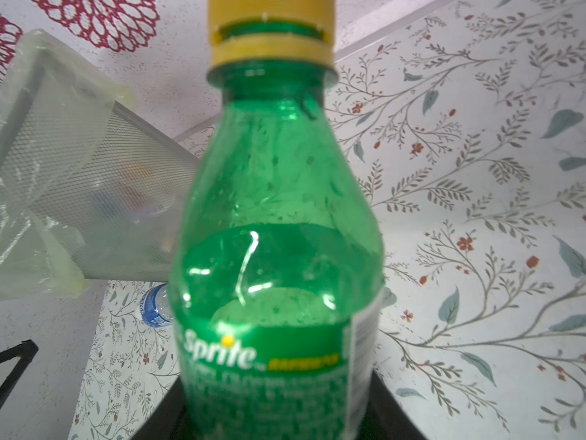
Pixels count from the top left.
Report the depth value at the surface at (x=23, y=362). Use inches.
Roughly 11.0 inches from the viewpoint.

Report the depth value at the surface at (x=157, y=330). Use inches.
Roughly 17.9 inches from the viewpoint.

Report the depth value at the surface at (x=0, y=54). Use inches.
Roughly 17.6 inches from the viewpoint.

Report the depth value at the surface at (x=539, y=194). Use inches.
Roughly 9.3 inches from the viewpoint.

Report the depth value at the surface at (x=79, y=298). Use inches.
Roughly 24.3 inches from the viewpoint.

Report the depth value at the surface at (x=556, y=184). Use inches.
Roughly 9.2 inches from the viewpoint.

